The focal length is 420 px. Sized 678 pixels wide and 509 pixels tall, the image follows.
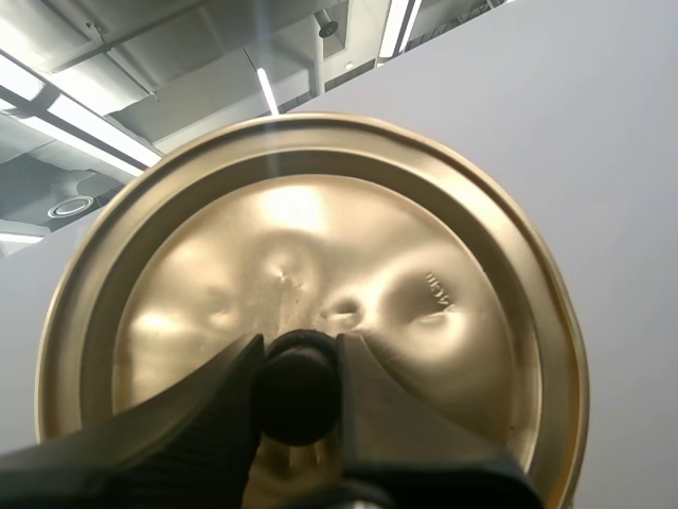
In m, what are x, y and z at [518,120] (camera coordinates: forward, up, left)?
(0.337, 0.105, -0.143)

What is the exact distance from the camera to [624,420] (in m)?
0.291

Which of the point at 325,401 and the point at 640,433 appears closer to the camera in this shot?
the point at 325,401

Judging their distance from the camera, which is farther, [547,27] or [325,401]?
[547,27]

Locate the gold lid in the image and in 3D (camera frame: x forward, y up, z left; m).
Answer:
(319,244), at (0.143, 0.001, 0.008)

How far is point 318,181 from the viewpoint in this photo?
0.480ft

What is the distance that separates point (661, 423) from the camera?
289 mm

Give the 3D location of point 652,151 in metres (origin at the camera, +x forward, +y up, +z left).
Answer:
(0.326, 0.077, -0.246)

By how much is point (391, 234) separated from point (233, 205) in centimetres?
5.6

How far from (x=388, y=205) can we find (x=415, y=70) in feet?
0.809

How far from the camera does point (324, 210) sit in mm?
145

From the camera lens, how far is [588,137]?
1.088ft

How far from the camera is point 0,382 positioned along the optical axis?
0.877ft

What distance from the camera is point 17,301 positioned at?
279mm

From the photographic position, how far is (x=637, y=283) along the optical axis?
312mm

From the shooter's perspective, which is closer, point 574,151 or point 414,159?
point 414,159

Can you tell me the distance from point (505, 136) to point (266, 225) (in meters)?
0.262
